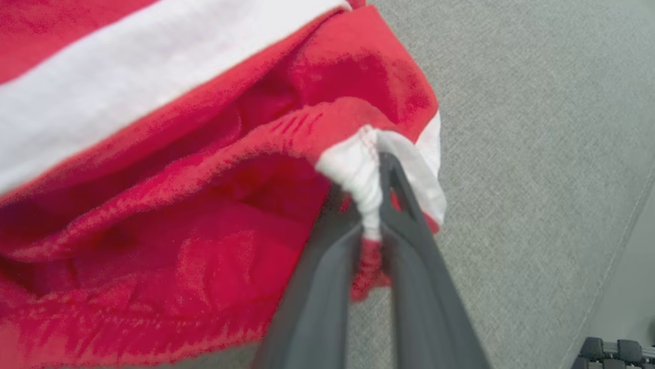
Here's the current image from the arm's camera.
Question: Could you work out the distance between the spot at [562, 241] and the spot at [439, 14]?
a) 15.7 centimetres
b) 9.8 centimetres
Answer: a)

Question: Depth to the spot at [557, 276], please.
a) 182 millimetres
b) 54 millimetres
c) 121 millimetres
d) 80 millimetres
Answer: a)

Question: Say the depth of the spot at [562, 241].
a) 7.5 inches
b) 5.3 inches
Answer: a)

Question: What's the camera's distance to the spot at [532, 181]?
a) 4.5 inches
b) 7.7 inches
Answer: b)

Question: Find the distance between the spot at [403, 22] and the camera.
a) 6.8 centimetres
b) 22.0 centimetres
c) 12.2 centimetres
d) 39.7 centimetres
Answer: b)

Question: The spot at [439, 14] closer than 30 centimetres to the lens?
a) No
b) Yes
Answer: b)

